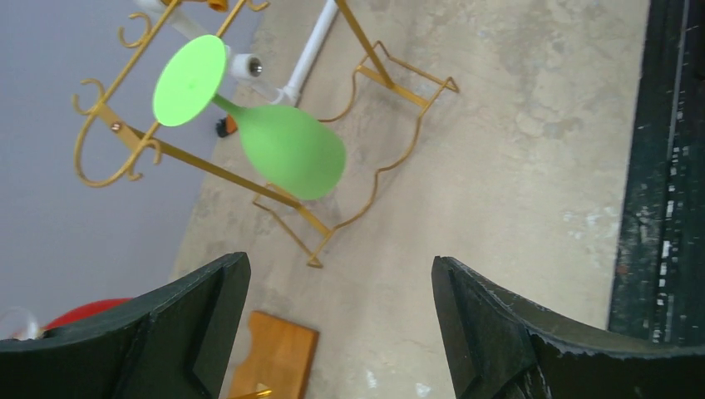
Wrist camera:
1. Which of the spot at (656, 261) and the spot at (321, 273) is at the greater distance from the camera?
The spot at (321, 273)
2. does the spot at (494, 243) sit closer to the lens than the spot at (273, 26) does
Yes
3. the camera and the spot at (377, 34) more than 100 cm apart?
No
